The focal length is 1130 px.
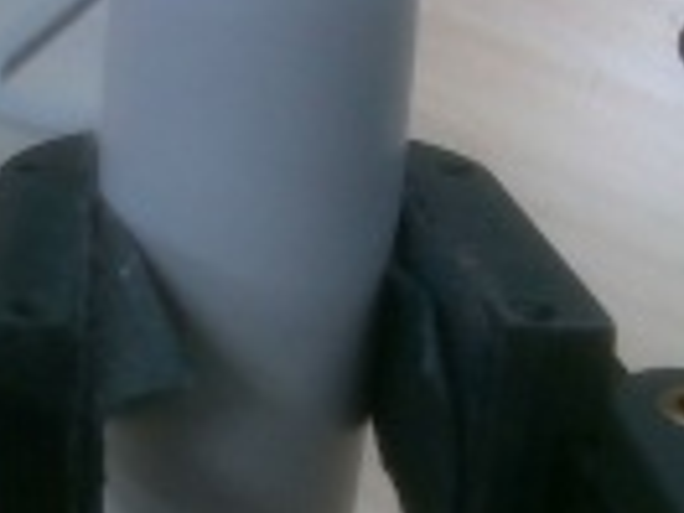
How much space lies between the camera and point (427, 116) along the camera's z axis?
1.161 ft

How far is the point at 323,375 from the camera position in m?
0.094

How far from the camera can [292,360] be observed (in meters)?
0.092

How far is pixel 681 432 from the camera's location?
0.242ft

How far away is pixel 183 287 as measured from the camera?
88 mm

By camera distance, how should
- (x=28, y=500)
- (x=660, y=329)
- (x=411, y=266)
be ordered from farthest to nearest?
(x=660, y=329), (x=411, y=266), (x=28, y=500)

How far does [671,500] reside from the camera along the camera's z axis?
6.8 centimetres

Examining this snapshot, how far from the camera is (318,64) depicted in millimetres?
80

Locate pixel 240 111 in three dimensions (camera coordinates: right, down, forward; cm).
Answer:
(-0.7, -1.0, 8.1)

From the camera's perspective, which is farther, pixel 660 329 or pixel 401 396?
pixel 660 329

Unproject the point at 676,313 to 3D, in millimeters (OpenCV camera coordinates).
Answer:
(83, 14, 313)

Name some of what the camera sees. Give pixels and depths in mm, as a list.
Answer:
- toothbrush [251, 173]: 83 mm

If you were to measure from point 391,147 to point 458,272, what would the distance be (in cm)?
1.1

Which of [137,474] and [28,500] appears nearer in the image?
[28,500]

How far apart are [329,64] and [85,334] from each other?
26mm

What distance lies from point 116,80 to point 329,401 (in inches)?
1.26

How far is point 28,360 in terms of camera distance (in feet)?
0.234
